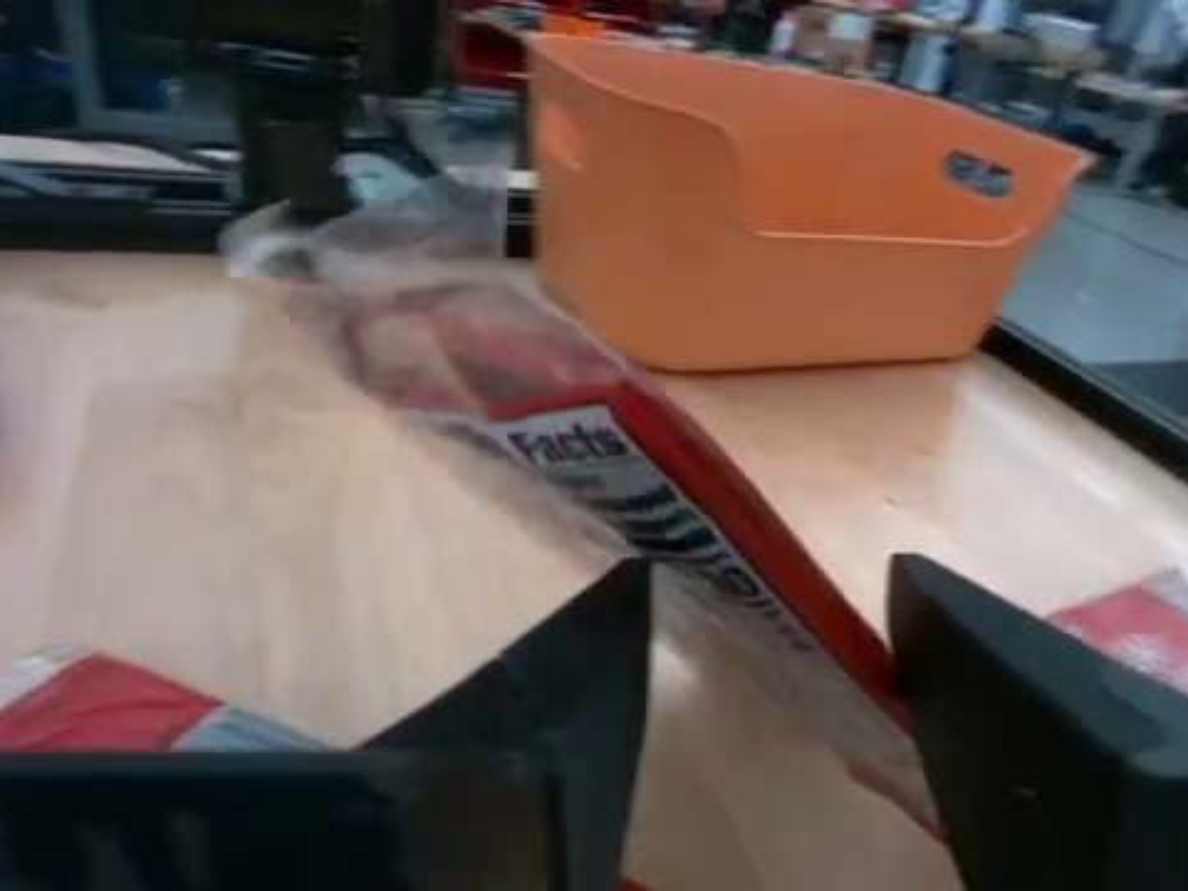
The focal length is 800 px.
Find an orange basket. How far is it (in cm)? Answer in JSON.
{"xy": [798, 214], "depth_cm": 52.3}
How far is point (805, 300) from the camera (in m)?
0.36
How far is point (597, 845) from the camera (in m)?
0.07
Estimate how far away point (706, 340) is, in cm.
35.4
